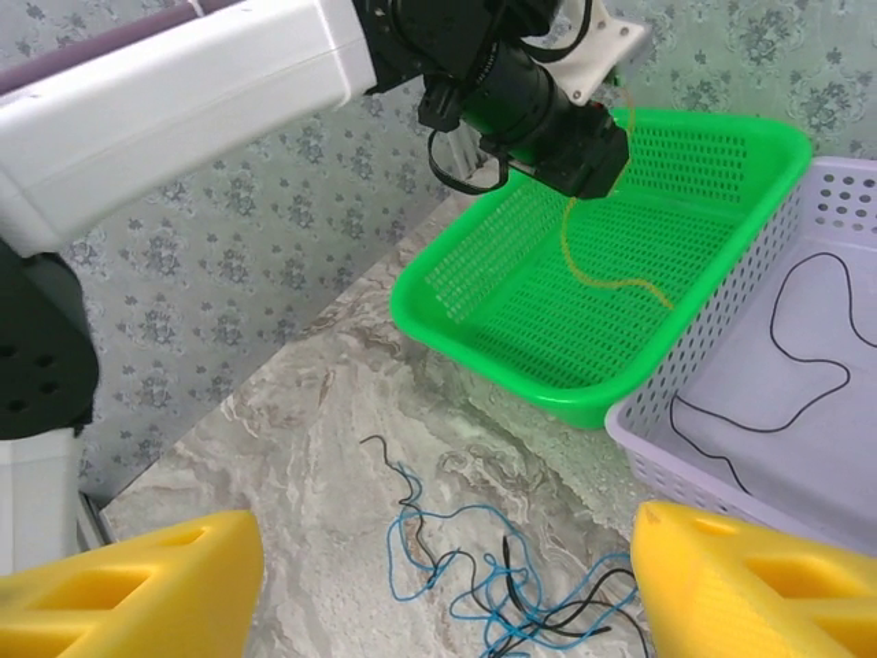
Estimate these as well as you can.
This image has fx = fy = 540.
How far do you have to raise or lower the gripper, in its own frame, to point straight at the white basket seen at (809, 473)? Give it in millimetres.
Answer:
It's 181 mm down in the gripper's frame.
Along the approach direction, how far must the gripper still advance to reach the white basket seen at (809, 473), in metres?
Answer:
Roughly 0.226 m.
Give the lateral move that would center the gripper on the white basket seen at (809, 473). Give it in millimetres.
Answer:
Close to 261 mm to the right.
